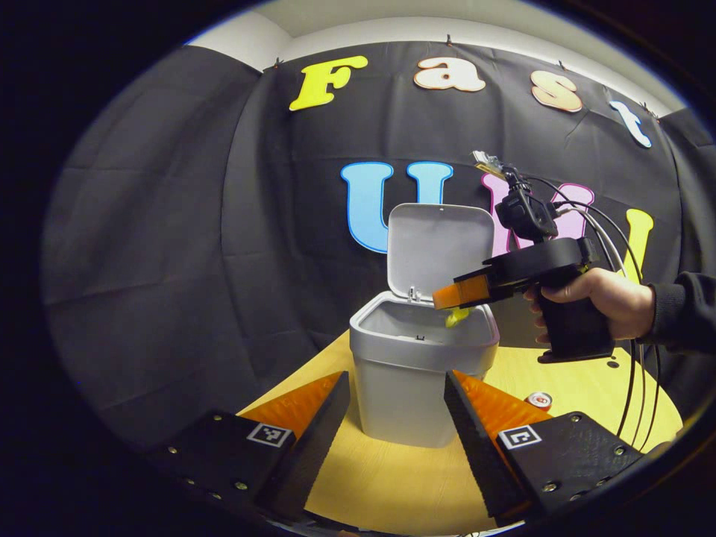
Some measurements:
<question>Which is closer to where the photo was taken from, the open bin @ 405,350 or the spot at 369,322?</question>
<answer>The open bin @ 405,350.</answer>
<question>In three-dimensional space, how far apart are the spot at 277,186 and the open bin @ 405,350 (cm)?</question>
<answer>77.9 cm.</answer>
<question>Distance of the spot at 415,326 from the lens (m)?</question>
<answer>0.478 m.</answer>
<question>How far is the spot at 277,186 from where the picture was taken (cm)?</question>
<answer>79.3 cm.</answer>
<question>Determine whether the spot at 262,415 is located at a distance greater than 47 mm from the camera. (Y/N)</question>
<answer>Y.</answer>
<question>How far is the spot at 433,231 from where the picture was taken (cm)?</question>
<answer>40.9 cm.</answer>
